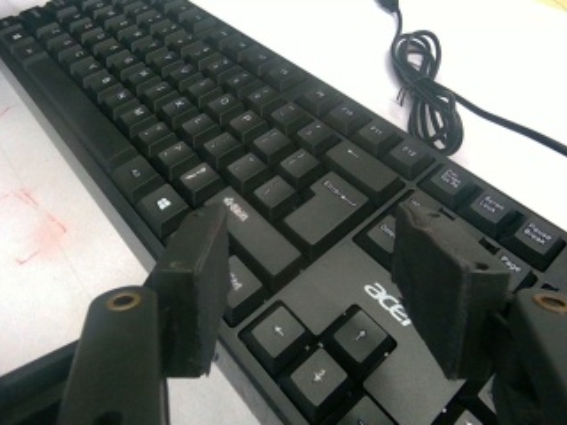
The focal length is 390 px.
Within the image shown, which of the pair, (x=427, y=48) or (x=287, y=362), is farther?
(x=427, y=48)

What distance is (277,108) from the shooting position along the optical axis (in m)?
0.20

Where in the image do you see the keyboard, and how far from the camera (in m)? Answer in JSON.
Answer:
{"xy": [257, 160], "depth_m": 0.173}

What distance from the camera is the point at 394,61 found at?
0.25 m

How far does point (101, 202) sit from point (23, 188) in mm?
44

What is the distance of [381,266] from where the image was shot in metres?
0.14

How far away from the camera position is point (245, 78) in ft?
0.69

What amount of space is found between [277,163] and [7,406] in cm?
13.5

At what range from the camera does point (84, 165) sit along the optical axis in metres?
0.18

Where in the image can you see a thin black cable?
(434, 107)

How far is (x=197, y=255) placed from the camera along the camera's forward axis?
0.250 feet

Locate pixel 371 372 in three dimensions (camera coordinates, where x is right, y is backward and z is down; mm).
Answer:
(28, -122, 51)

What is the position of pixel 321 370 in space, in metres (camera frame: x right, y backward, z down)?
(0.012, -0.120, 0.049)

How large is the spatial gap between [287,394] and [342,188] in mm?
82

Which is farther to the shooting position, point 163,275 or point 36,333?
point 36,333

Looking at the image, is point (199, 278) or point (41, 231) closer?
point (199, 278)

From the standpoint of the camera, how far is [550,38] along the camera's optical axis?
285mm

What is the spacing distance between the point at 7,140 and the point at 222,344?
0.18m

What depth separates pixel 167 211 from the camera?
0.517ft
